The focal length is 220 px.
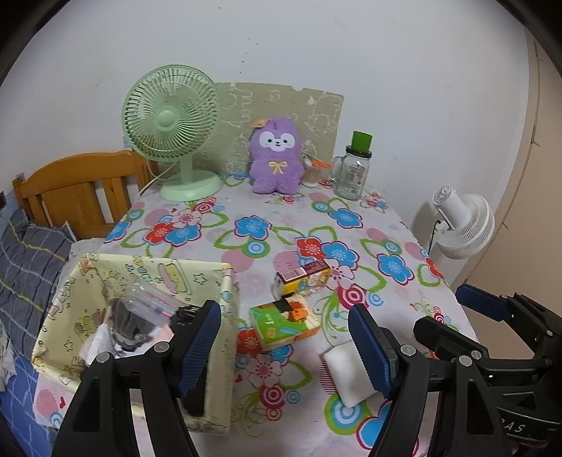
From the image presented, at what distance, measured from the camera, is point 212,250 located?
1.192 feet

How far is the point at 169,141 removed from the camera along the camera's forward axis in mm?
378

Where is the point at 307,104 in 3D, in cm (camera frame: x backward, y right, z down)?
(-56.3, 7.4, -36.4)

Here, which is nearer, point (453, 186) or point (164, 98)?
point (164, 98)

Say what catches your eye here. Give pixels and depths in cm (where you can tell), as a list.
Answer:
- wooden bed (74, 190)
- green desk fan (172, 123): 35.1 cm
- yellow fabric basket (213, 357)
- purple plush toy (277, 157): 52.8 cm
- green lid (362, 142): 50.2 cm
- white floor fan (461, 226): 60.6 cm

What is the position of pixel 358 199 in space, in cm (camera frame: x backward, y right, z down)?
(-58.5, 21.6, -8.4)

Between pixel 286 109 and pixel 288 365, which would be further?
pixel 286 109

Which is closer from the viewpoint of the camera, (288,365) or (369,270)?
(288,365)

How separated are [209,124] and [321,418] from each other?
1.674 ft

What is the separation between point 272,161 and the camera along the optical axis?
0.530 meters

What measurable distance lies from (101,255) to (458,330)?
53.6 centimetres

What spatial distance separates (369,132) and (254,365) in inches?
27.47

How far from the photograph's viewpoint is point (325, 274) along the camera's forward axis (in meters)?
0.284

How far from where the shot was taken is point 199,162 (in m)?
0.632

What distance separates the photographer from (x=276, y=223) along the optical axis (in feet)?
1.472

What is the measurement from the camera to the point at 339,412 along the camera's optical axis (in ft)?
0.543

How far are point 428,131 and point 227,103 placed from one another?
69.1 cm

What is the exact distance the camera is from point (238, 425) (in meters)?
0.148
